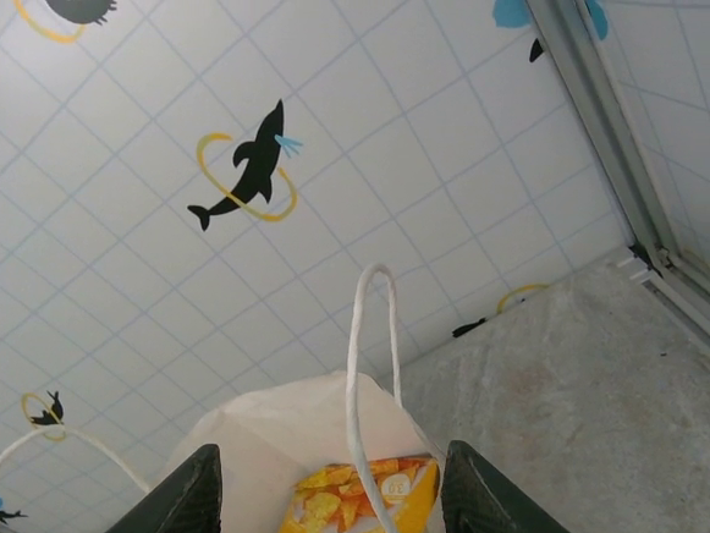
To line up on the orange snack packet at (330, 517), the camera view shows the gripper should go down.
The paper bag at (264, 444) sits 288 millimeters from the gripper's fingertips.
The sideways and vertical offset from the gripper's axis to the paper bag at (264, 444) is 50 millimeters left and 192 millimeters down.
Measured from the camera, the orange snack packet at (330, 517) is 323 millimeters away.
